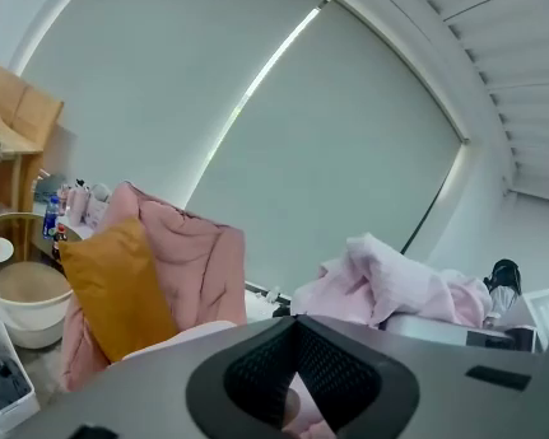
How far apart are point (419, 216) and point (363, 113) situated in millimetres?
1049

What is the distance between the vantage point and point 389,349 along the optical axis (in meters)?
0.061

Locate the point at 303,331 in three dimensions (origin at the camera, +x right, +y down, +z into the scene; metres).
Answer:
(0.014, 0.058, 0.089)

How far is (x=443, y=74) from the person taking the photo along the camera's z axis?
0.986 meters

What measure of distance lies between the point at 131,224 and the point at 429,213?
6.902 ft

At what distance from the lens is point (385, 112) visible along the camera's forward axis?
1.147m

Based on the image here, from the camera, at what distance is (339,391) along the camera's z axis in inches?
2.48

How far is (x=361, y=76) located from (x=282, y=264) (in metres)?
1.413

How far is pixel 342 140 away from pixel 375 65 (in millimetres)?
631

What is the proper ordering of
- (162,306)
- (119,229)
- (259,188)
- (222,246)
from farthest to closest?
(259,188) > (222,246) > (162,306) > (119,229)

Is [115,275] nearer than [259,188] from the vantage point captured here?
Yes

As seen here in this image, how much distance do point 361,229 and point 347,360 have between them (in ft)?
4.801

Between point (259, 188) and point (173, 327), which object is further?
point (259, 188)

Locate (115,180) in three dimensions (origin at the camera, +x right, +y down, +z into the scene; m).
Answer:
(-1.026, -0.259, 1.049)

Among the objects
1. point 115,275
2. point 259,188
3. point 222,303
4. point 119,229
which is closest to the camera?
point 115,275

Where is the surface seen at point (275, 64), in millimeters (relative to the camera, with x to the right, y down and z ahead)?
(-7, -921, 968)

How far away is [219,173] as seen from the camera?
109.7 centimetres

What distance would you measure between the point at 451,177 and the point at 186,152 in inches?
85.62

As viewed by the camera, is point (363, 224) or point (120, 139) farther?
point (363, 224)

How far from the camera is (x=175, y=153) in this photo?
1.078m

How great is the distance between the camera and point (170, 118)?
1010 millimetres

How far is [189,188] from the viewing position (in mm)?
1156

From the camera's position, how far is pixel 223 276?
2.789ft
